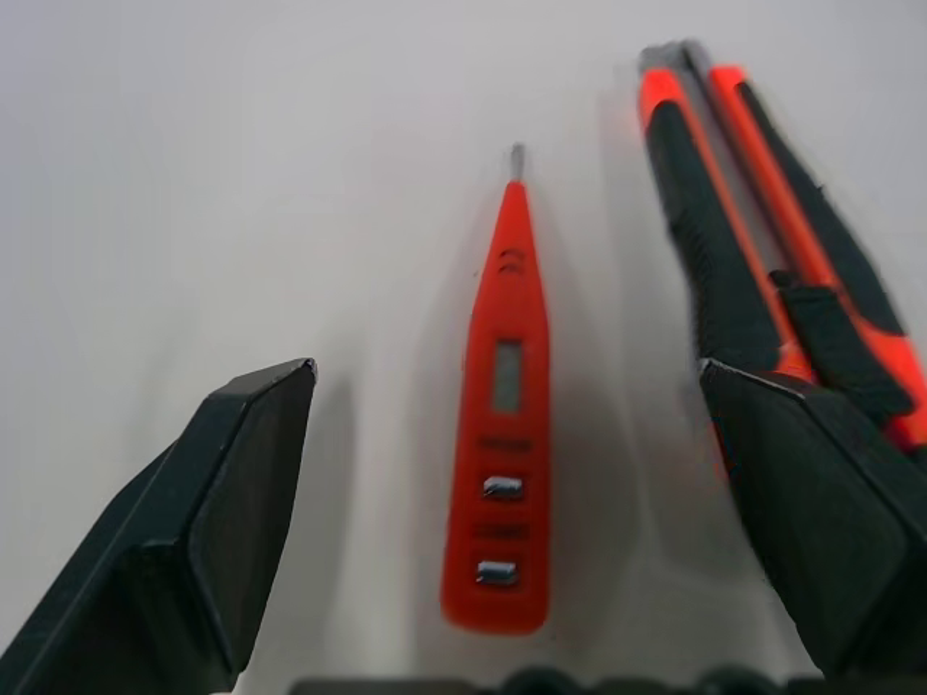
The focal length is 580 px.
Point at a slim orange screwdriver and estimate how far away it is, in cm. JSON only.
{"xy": [500, 436], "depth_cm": 9.9}
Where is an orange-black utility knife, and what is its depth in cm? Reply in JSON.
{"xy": [769, 246], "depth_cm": 12.8}
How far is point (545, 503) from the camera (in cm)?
9.3
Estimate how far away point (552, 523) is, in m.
0.102
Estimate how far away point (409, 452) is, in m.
0.108
